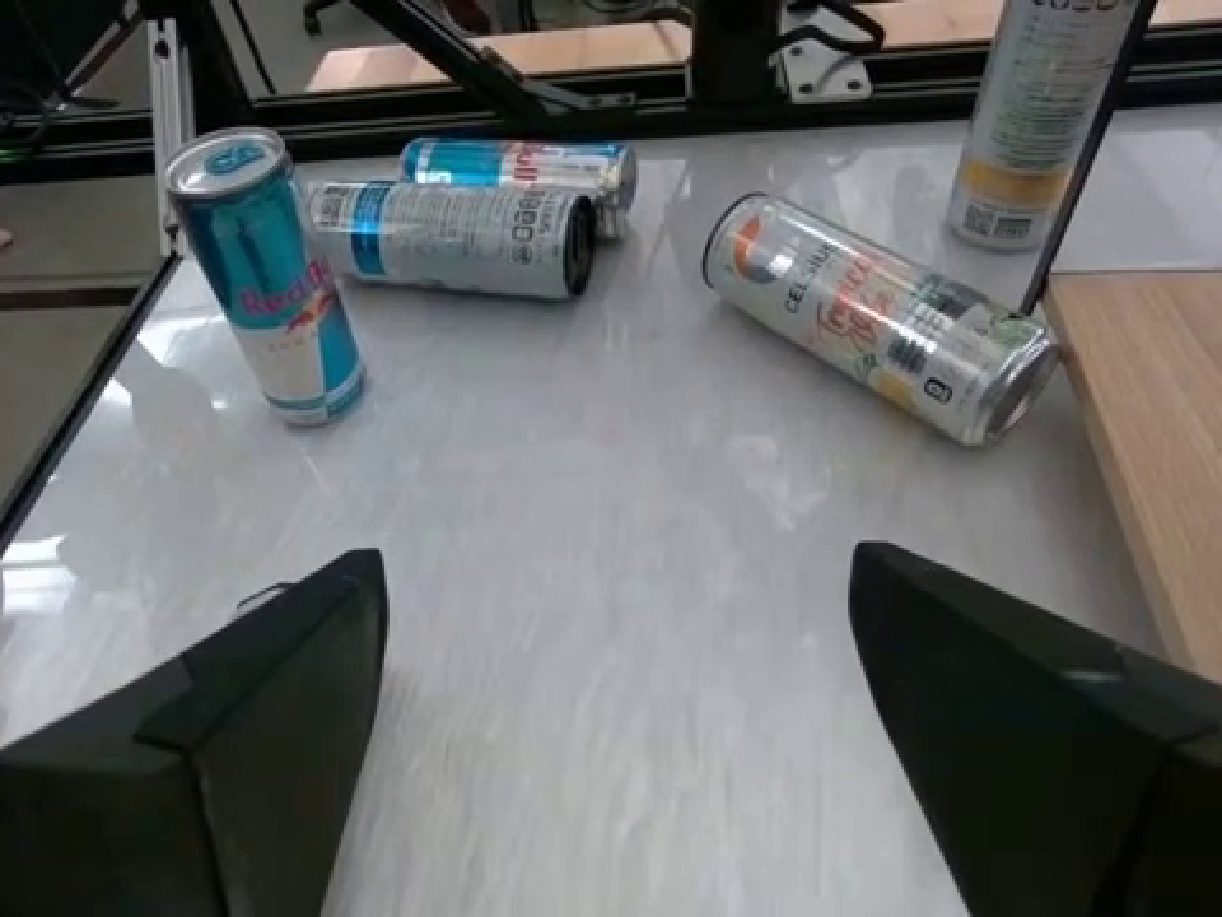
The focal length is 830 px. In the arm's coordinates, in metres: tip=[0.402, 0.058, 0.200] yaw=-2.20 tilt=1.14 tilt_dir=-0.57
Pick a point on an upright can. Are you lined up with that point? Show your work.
Upright can: at (266, 276)
Going straight down, the gripper lands: below the picture
Error right in the picture ≈ -0.141 m
Error up in the picture ≈ 0.238 m
Picture right, in the arm's axes = (cos(yaw), sin(yaw)) = (cos(-2.20), sin(-2.20)) = (-0.589, -0.808)
Picture up, in the arm's axes = (-sin(yaw), cos(yaw)) = (0.808, -0.589)
Move = error right × picture right + error up × picture up = -0.141 × (-0.589, -0.808) + 0.238 × (0.808, -0.589) = (0.275, -0.026) m
Target = tip + move = (0.402, 0.058) + (0.275, -0.026) = (0.677, 0.032) m
Length of the move = √(0.275² + (-0.026)²) = 0.276 m
Lined up (within 0.02 m)? 0.276 ≥ 0.02, so no
